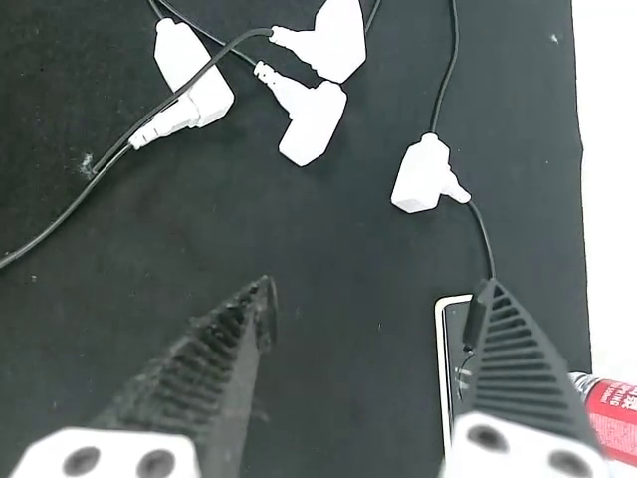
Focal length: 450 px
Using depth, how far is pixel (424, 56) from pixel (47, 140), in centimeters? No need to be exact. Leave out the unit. 26
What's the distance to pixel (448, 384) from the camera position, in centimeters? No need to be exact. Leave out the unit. 33
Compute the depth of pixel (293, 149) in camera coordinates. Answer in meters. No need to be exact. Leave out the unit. 0.28
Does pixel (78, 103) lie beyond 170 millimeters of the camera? yes
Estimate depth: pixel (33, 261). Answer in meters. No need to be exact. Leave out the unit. 0.23
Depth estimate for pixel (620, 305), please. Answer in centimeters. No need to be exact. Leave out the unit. 42
